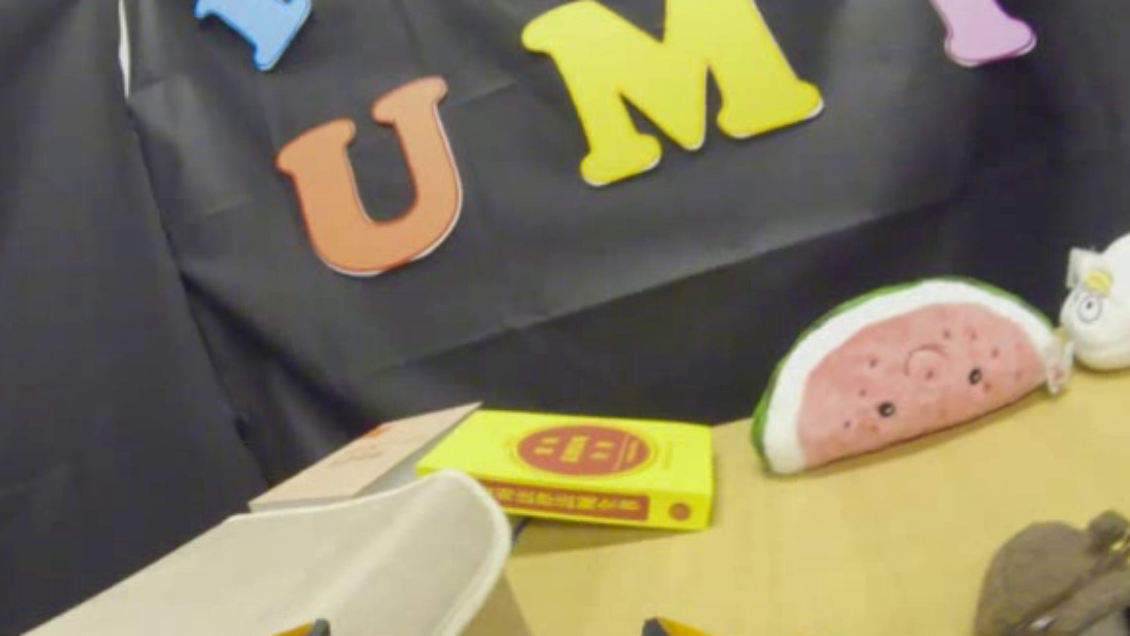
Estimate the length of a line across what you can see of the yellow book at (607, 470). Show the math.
Actual size ≈ 26.2 cm
Edges: (423, 458), (712, 478)
Size in the image = √((712 − 423)² + (478 − 458)²) = 290 px
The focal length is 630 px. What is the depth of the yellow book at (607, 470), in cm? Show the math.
Depth = focal length × actual size ÷ size in the image = 630 × 26.2 ÷ 290 = 56.9 cm
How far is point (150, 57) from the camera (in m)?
1.033
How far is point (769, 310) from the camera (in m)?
0.814
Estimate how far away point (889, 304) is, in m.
0.502
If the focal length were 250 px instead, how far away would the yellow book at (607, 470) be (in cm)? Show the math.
Depth = focal length × actual size ÷ size in the image = 250 × 26.2 ÷ 290 = 22.6 cm
